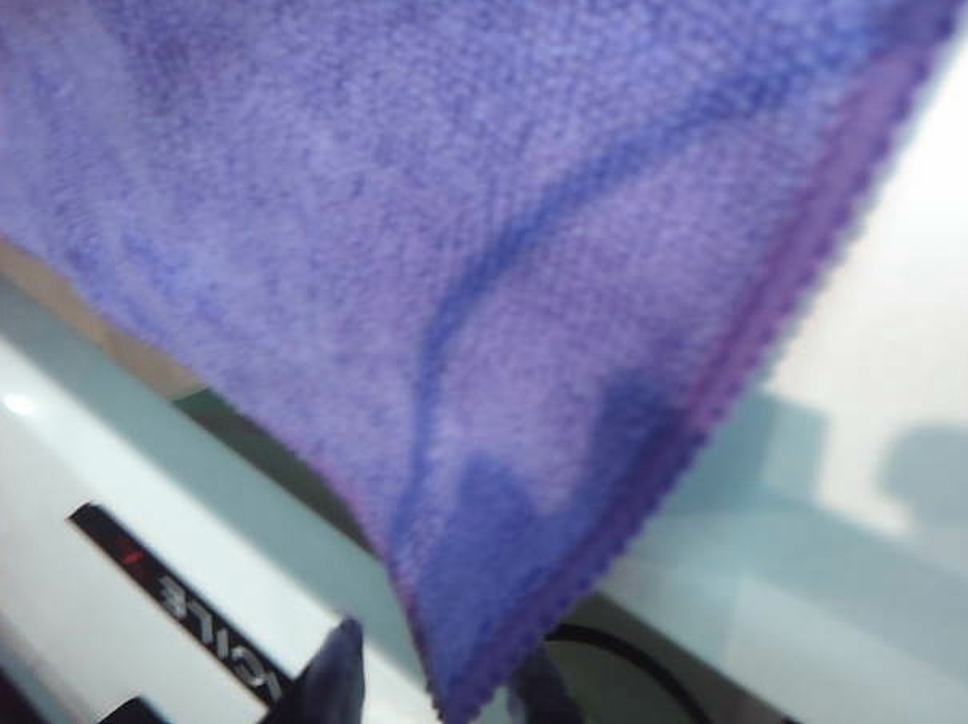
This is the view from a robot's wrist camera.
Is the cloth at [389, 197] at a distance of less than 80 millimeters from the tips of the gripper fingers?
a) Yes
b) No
a
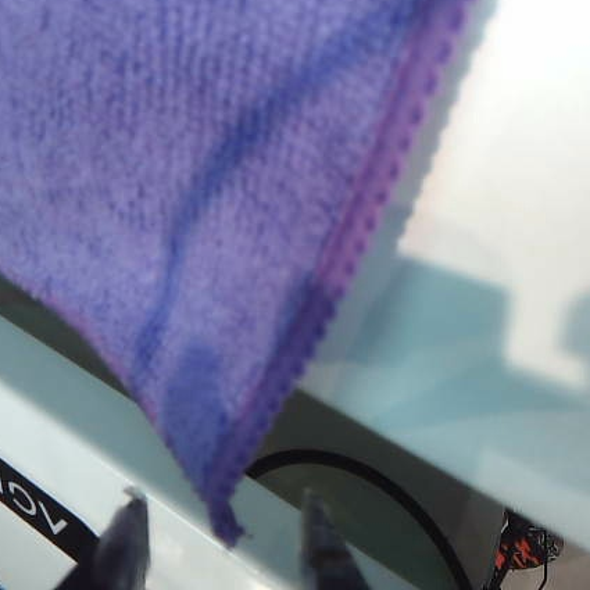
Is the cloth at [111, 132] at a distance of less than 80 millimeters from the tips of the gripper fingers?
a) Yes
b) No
a
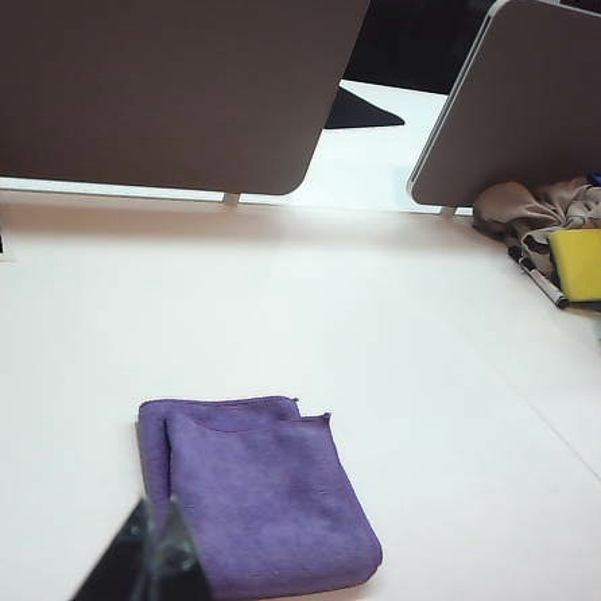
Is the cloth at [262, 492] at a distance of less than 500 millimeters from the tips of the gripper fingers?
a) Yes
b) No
a
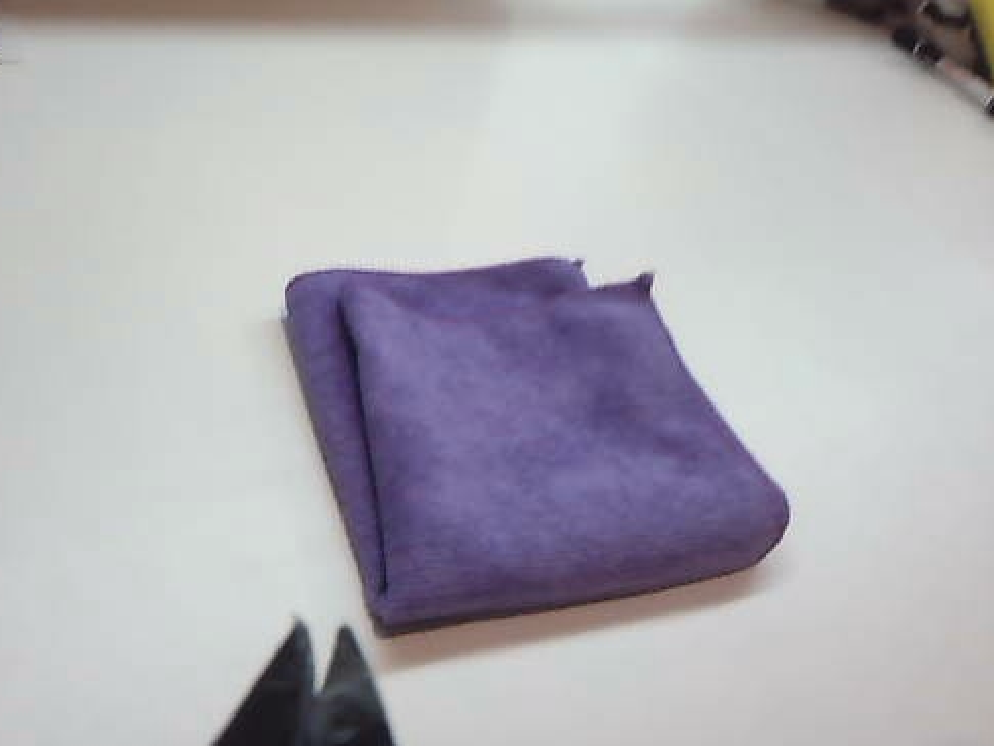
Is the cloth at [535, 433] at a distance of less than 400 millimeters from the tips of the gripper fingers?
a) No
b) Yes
b
